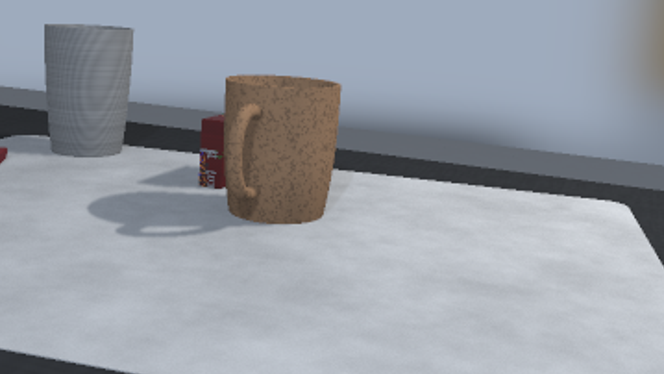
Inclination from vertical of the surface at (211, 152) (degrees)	0
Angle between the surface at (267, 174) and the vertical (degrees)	4
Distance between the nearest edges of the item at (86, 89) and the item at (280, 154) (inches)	6.9
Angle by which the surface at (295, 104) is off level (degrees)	90
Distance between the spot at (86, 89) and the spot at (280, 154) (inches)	9.9
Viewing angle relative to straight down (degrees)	77
